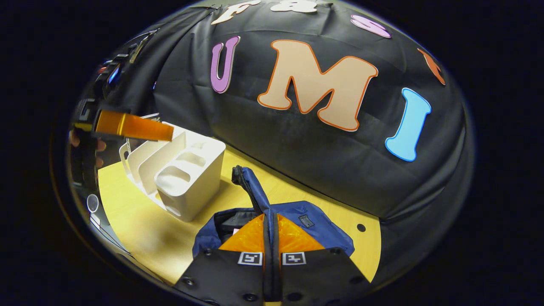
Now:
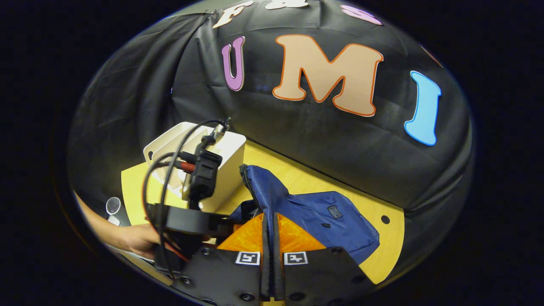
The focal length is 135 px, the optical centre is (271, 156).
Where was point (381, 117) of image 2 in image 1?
[363, 133]
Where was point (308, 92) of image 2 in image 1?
[294, 102]
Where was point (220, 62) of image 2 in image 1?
[208, 61]
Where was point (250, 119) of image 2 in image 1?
[230, 124]
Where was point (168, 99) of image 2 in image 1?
[149, 95]
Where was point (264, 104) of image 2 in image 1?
[247, 109]
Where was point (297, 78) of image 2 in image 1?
[285, 87]
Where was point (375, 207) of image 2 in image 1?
[351, 216]
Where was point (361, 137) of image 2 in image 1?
[342, 150]
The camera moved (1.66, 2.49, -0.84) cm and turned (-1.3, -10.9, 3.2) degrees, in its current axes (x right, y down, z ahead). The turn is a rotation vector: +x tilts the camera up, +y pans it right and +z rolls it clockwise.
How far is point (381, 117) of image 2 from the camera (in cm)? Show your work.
Match in image 1: (363, 133)
Lens distortion: too large to triangulate
Estimated depth: about 31.8 cm
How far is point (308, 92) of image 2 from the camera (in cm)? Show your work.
Match in image 1: (294, 102)
Lens distortion: too large to triangulate
Estimated depth: about 40.6 cm
